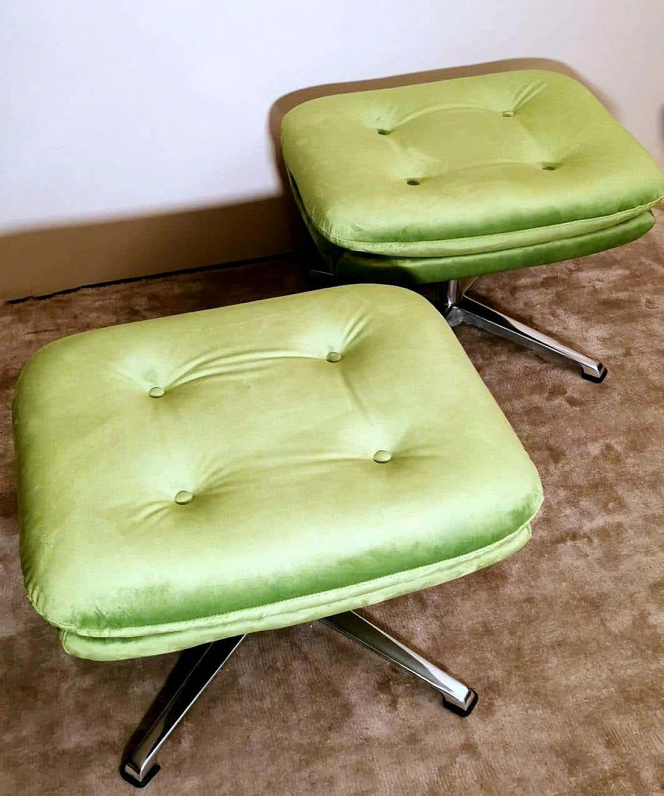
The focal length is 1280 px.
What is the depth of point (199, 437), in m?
1.35
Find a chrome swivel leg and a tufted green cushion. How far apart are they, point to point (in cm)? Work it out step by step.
Chrome swivel leg: at (510, 329), depth ≈ 182.7 cm
Tufted green cushion: at (256, 468), depth ≈ 132.5 cm
Difference in the image plane ≈ 37.6 cm
Depth difference = 182.7 - 132.5 = 50.2 cm
Total distance = sqrt(difference in the image plane^2 + depth difference^2) = sqrt(37.6^2 + 50.2^2) = 62.7 cm
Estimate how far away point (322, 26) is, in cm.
174.7
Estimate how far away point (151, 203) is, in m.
1.87
